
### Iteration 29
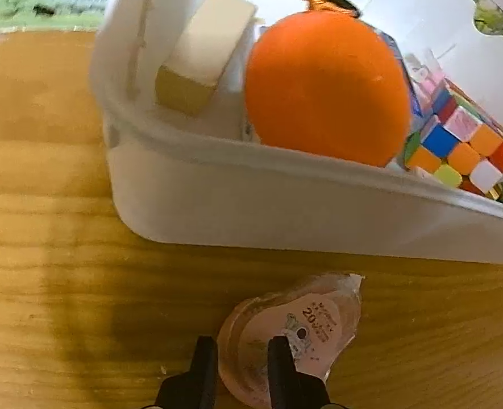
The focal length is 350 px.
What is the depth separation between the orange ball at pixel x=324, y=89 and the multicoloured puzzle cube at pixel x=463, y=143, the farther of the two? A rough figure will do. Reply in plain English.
Roughly 53 mm farther from the camera.
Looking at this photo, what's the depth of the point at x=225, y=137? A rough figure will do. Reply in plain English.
Maybe 166 mm.
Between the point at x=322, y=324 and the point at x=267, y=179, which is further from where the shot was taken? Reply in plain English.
The more distant is the point at x=322, y=324.

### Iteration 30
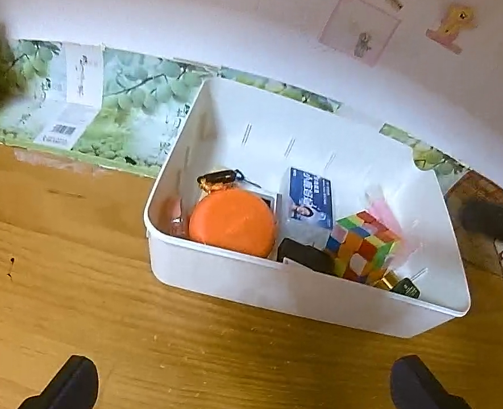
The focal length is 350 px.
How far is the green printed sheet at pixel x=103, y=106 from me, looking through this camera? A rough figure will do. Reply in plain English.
Depth: 437 mm.
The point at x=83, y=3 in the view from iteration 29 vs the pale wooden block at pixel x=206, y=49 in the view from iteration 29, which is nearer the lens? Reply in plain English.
The closer one is the pale wooden block at pixel x=206, y=49 in the view from iteration 29.
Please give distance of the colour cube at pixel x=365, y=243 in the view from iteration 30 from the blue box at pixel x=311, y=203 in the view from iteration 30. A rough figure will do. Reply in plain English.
roughly 81 mm
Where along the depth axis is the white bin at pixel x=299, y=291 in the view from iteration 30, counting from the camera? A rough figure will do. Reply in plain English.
273 mm or so.
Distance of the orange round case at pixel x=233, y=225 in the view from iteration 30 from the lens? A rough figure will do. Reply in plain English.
Around 287 mm.
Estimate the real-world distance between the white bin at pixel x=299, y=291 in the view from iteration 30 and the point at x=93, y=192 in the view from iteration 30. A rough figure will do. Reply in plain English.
About 235 mm, straight-line.
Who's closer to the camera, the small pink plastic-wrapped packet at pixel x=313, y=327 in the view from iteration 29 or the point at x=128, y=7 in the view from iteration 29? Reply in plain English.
the point at x=128, y=7 in the view from iteration 29
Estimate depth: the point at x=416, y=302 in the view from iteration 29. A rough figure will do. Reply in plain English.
Roughly 179 mm from the viewpoint.
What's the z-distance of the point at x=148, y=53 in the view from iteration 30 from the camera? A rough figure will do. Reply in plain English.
It's roughly 380 mm from the lens.
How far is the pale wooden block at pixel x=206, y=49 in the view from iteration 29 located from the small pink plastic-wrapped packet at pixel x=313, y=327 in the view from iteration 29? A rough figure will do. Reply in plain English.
They're about 123 mm apart.
